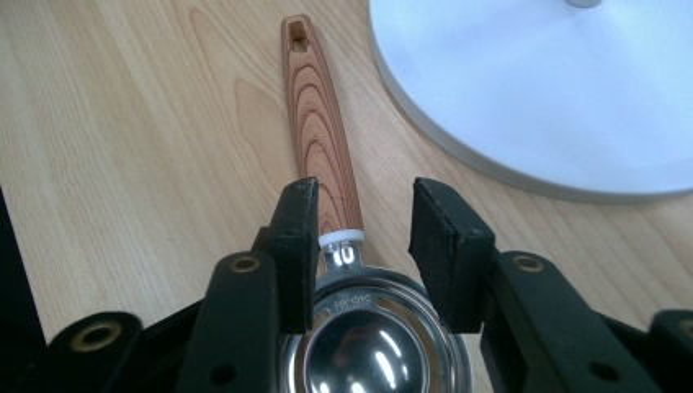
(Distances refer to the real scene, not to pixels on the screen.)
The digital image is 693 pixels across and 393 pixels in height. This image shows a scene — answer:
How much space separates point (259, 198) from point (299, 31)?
0.275ft

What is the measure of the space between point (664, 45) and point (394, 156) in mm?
130

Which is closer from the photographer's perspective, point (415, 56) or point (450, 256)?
point (450, 256)

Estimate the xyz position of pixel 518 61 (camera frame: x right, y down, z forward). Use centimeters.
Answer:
(8.0, -6.2, 16.2)

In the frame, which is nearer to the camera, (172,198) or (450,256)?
(450,256)

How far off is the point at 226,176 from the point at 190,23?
0.097 m

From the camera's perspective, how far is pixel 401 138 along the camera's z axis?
165 mm

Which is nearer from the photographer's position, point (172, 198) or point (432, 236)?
point (432, 236)

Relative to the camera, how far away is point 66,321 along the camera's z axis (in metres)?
0.150

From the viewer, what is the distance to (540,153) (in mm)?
147

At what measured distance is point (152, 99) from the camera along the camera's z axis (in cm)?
18.3

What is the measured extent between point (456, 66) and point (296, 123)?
3.09 inches

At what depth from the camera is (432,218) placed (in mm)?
84

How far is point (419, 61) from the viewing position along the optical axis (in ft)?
0.542

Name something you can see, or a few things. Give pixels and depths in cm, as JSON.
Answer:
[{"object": "brown wooden handle", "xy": [321, 140], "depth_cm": 14.7}]

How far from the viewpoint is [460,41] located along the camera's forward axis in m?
0.168

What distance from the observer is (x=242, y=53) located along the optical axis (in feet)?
0.616

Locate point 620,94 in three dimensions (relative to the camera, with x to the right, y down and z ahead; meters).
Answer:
(0.119, -0.044, 0.153)
